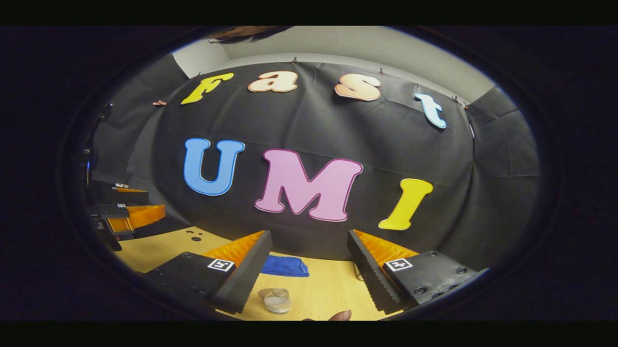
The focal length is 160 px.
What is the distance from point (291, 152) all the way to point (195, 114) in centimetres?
57.6

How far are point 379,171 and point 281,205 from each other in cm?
43.8

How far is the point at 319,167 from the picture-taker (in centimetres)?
61.7

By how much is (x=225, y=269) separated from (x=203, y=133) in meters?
0.797

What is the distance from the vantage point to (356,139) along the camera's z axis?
600 mm

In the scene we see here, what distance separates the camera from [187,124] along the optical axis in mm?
571

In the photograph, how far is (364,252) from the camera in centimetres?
10.0

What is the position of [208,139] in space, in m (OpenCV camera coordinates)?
(-0.462, -0.268, 0.628)

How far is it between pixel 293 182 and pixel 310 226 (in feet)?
0.739

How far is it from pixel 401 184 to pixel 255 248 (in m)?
0.694

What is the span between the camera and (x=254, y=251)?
4.01 inches

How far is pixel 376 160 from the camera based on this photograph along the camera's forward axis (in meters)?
0.605

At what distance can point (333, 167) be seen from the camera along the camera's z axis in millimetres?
612

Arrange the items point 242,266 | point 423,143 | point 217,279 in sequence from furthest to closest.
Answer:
point 423,143, point 242,266, point 217,279

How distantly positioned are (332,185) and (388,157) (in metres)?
0.285

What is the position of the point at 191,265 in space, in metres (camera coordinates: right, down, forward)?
(-0.067, 0.051, 0.064)

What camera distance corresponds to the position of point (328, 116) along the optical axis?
59.6 centimetres

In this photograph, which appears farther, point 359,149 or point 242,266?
point 359,149

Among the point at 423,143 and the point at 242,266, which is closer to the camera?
the point at 242,266

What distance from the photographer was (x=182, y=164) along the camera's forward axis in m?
0.584

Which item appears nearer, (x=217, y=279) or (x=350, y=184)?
(x=217, y=279)

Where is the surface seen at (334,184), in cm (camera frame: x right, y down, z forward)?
(11.7, -1.8, 62.0)

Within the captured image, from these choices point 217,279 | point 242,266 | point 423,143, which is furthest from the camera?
point 423,143
